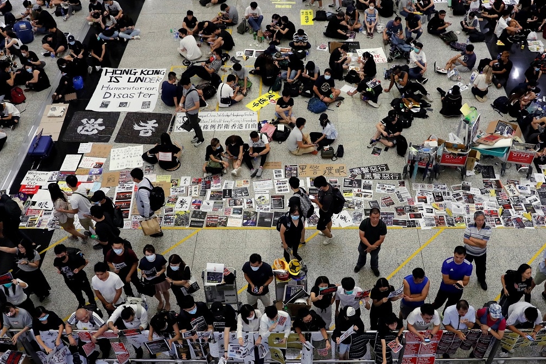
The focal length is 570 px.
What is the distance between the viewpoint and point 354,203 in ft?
43.0

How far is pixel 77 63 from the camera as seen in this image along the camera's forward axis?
674 inches

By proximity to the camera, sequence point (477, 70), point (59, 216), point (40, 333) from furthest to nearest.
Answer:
point (477, 70), point (59, 216), point (40, 333)

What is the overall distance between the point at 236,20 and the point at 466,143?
32.0 ft

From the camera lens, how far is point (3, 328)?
9.46m

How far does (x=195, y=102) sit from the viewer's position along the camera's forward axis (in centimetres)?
1449

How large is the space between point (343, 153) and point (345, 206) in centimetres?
185

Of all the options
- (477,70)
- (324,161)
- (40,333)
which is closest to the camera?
(40,333)

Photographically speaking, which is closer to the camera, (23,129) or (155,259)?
(155,259)

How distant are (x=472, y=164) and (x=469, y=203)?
1.08 m

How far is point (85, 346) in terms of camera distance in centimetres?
949

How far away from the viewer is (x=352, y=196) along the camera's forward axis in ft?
43.5

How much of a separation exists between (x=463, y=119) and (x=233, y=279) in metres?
7.09

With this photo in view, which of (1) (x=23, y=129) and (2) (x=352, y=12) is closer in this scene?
(1) (x=23, y=129)

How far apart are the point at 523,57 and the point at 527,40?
929 millimetres

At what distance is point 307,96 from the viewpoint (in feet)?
53.7

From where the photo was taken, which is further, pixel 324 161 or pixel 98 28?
pixel 98 28

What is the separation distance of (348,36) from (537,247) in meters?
9.80

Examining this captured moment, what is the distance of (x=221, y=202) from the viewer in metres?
13.3

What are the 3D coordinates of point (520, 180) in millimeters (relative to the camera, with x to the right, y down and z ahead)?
(5915, -41, 13338)

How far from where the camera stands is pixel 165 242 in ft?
40.9

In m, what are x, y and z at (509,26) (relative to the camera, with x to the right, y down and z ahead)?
(7.63, -5.03, 18.26)

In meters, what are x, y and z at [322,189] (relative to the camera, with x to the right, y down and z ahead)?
(1.00, 0.14, 11.52)
